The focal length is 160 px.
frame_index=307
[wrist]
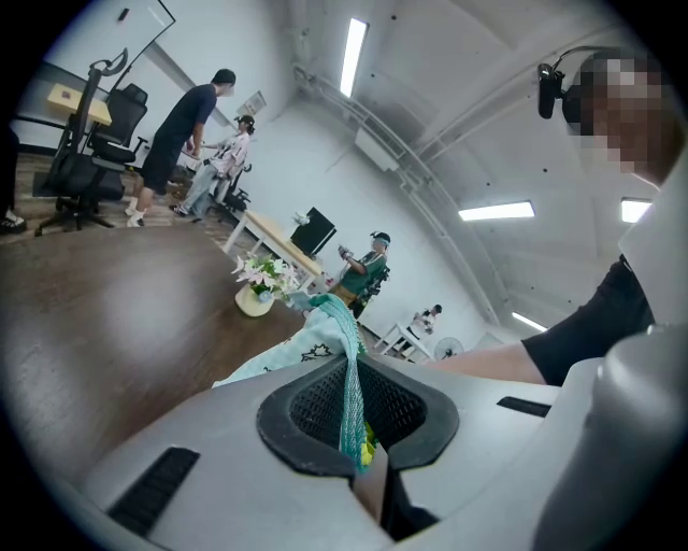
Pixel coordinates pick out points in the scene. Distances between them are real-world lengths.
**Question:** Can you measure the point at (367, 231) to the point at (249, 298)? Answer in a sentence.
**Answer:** Measured point to point, the point at (367, 231) and the point at (249, 298) are 3.16 m apart.

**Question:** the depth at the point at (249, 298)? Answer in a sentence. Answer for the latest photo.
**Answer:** Seen from the camera, the point at (249, 298) lies at a depth of 0.45 m.

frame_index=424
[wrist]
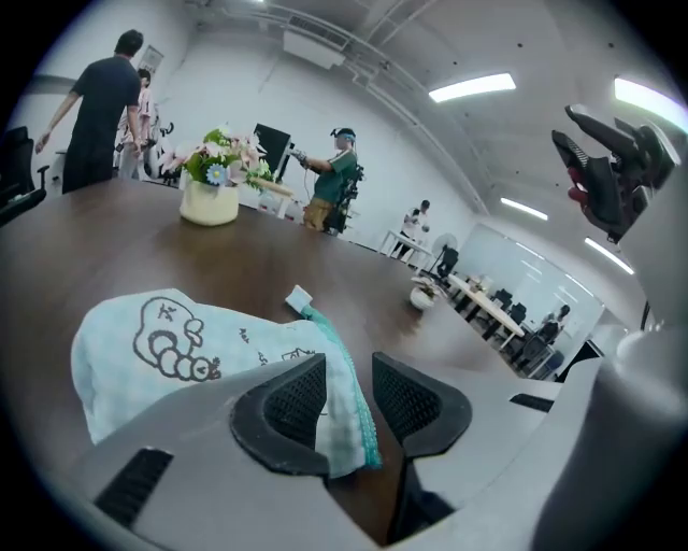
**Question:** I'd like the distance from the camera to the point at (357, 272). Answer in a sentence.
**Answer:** Looking through the camera, the point at (357, 272) is about 0.40 m away.

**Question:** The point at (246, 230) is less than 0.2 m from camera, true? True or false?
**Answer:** False

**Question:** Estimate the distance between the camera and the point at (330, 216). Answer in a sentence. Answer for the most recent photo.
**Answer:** Relative to the camera, the point at (330, 216) sits at a depth of 1.95 m.

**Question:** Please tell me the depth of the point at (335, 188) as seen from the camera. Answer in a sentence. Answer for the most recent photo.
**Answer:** The range from the camera to the point at (335, 188) is 1.67 m.

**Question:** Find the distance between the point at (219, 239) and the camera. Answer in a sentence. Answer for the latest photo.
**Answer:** Relative to the camera, the point at (219, 239) sits at a depth of 0.24 m.

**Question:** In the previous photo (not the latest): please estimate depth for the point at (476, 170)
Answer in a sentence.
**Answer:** The point at (476, 170) lies at roughly 2.05 m from the camera.

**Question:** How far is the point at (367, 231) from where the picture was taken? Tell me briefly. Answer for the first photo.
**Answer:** The scene depth at the point at (367, 231) is 3.37 m.

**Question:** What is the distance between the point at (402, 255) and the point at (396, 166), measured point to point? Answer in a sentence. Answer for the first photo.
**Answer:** The segment joining the point at (402, 255) and the point at (396, 166) has a length of 1.87 m.

